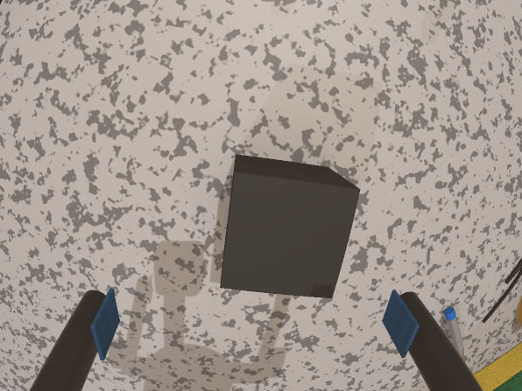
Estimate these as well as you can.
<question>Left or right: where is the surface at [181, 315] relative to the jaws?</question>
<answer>left</answer>
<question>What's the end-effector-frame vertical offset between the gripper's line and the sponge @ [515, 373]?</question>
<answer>18.3cm down</answer>
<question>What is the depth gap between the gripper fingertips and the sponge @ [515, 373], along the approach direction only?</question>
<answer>about 6.5cm</answer>
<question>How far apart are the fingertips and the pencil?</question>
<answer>about 25.0cm</answer>
